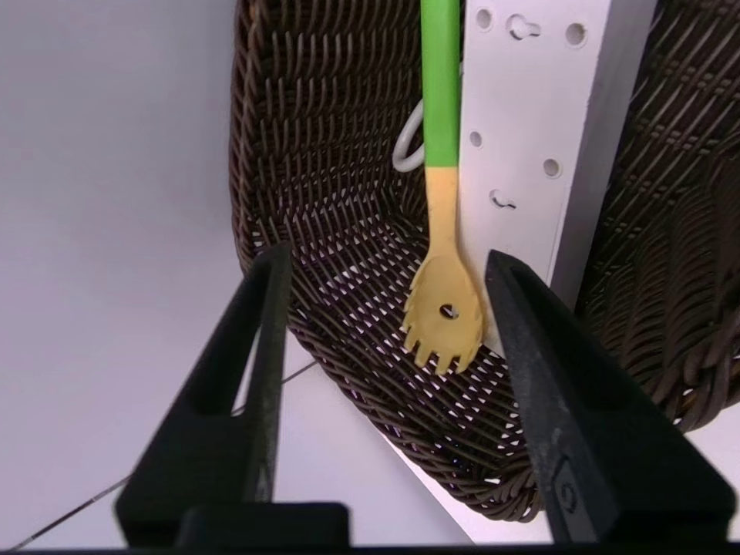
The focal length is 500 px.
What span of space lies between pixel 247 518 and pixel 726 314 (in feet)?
0.363

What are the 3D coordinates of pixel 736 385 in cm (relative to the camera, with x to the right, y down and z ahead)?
(8.2, 2.4, 11.3)

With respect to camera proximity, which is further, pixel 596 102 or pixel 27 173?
pixel 27 173

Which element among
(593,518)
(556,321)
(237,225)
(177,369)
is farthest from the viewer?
(177,369)

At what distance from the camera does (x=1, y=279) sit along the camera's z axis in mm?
213

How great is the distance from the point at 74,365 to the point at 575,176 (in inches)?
10.88

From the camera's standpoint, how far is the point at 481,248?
0.690 feet

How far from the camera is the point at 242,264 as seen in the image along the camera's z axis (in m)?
0.271

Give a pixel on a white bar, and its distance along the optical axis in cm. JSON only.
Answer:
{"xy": [524, 139], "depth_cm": 17.1}

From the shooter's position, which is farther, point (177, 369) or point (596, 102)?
point (177, 369)

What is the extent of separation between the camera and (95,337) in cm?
27.4

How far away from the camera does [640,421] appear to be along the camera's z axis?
84mm

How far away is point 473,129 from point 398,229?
11.6cm

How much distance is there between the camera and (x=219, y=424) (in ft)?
0.268

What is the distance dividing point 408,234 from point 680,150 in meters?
0.147

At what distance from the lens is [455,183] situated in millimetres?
204

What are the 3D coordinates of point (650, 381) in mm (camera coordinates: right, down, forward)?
(74, 27, 132)

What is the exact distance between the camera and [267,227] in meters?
0.260
